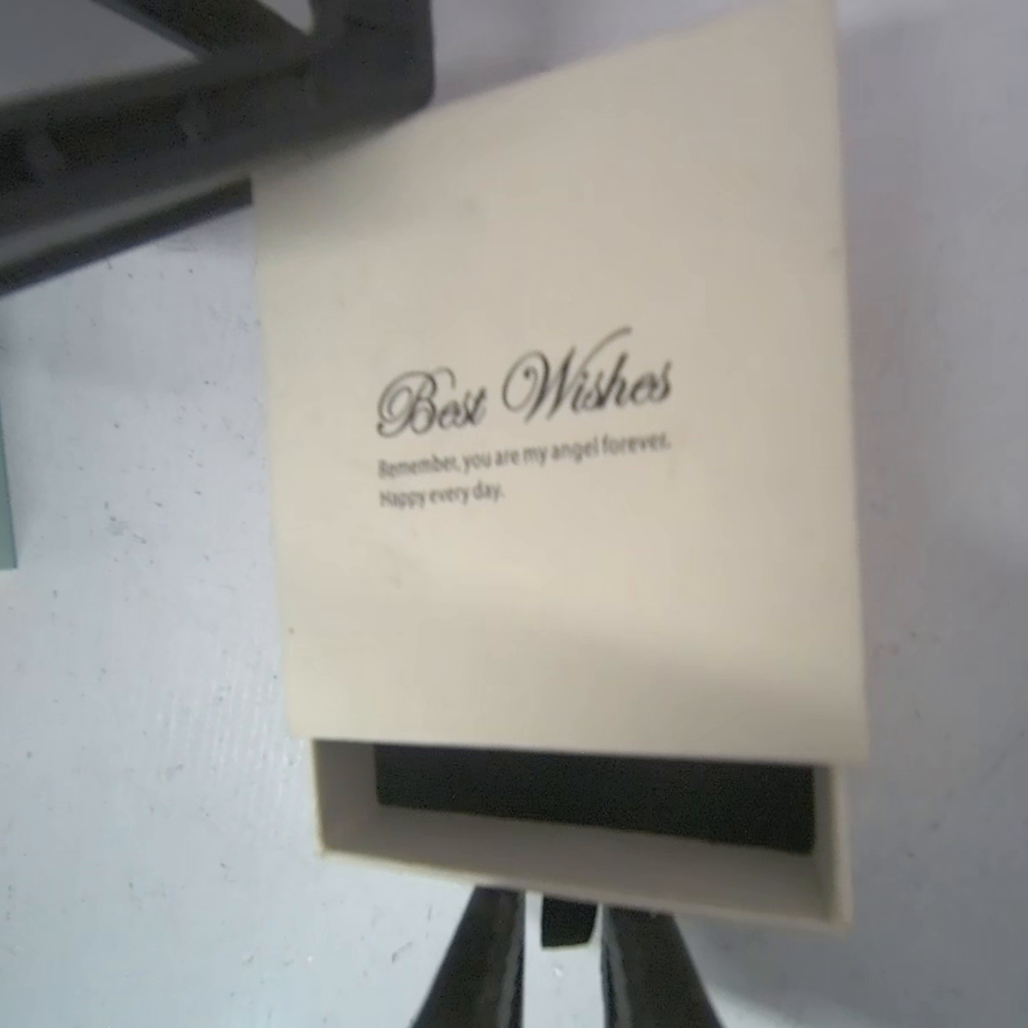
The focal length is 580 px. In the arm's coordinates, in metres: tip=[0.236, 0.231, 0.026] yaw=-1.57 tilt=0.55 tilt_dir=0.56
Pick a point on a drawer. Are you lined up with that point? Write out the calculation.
Drawer: pixel (553, 868)
Going straight down, the gripper lands at: (546, 814)
Gap right in the image ≈ 0.008 m
Gap up in the image ≈ 0.007 m (measured in the arm's xy plane; from this camera angle, the point appears below the landing spot)
Image right, in the arm's axes = (cos(yaw), sin(yaw)) = (cos(-1.57), sin(-1.57)) = (0.001, -1.000)
Image up, in the arm's axes = (-sin(yaw), cos(yaw)) = (1.000, 0.001)
Move = gap right · image right + gap up · image up = 0.008 · (0.001, -1.000) + 0.007 · (1.000, 0.001) = (0.007, -0.008) m
Goal = tip + move = (0.236, 0.231) + (0.007, -0.008) = (0.243, 0.223) m
Length of the move = √(0.007² + (-0.008)²) = 0.011 m
Lined up (within 0.02 m)? 0.011 < 0.02, so yes
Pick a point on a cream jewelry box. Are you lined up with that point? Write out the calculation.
Cream jewelry box: pixel (553, 399)
Going straight down, the gripper lands at: (546, 814)
Gap right in the image ≈ 0.008 m
Gap up in the image ≈ 0.066 m
Image right, in the arm's axes = (cos(yaw), sin(yaw)) = (cos(-1.57), sin(-1.57)) = (0.001, -1.000)
Image up, in the arm's axes = (-sin(yaw), cos(yaw)) = (1.000, 0.001)
Move = gap right · image right + gap up · image up = 0.008 · (0.001, -1.000) + 0.066 · (1.000, 0.001) = (0.066, -0.008) m
Goal = tip + move = (0.236, 0.231) + (0.066, -0.008) = (0.302, 0.223) m
Length of the move = √(0.066² + (-0.008)²) = 0.066 m
Lined up (within 0.02 m)? 0.066 ≥ 0.02, so no
